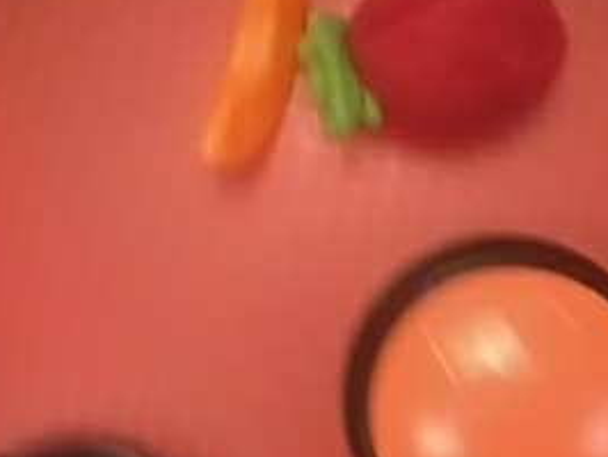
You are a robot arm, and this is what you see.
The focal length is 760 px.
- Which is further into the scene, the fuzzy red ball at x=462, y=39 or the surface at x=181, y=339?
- The surface at x=181, y=339.
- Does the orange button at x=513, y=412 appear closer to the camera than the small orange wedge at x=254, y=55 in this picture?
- Yep.
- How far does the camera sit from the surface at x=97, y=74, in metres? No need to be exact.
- Roughly 0.24 metres.
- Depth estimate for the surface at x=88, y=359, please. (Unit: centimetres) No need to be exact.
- Roughly 24 centimetres.
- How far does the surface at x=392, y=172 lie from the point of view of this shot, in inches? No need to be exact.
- Roughly 9 inches.
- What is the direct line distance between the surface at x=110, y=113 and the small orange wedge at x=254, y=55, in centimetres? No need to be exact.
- Roughly 5 centimetres.
